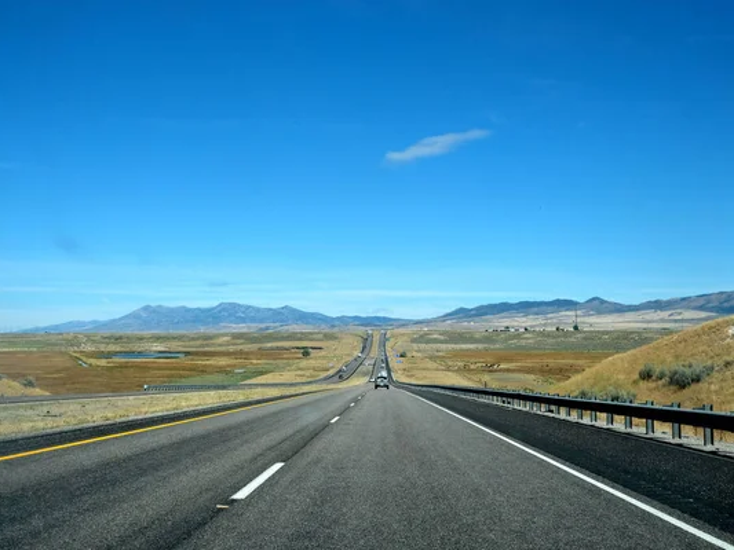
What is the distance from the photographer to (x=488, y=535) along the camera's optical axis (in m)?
6.18

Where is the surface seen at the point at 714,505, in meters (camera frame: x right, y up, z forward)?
(3.92, -2.61, 7.62)

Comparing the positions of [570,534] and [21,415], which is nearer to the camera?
[570,534]

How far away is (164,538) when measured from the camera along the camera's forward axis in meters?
5.93

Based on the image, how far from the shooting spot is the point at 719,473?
985 cm

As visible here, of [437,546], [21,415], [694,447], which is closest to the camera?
[437,546]

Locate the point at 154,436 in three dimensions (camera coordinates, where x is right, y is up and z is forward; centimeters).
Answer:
(-454, -346, 1462)

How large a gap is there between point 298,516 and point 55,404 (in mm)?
37078

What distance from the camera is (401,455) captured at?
12.0 metres

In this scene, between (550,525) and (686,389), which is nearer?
(550,525)

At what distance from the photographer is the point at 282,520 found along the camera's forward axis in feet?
22.1

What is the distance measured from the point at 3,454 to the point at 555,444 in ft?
33.8

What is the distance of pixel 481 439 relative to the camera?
586 inches

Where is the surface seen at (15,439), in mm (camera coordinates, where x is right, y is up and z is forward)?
(-6499, -3049, 12687)

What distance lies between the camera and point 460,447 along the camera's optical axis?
13.3 m

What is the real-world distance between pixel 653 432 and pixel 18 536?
14.9 m

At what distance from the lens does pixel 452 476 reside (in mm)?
9685

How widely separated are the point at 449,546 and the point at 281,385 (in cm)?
7487

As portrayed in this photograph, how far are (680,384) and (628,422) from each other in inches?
814

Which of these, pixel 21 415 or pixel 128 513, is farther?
pixel 21 415

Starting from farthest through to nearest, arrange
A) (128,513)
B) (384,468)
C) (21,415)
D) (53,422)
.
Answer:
(21,415), (53,422), (384,468), (128,513)

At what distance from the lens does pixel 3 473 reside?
9153 millimetres

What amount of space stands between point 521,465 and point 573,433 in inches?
267
